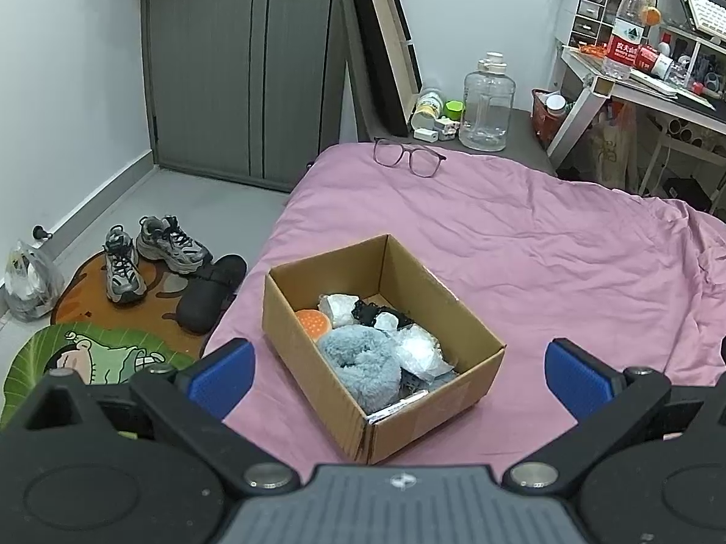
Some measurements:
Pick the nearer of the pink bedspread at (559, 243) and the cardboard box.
The cardboard box.
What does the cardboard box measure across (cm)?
18.1cm.
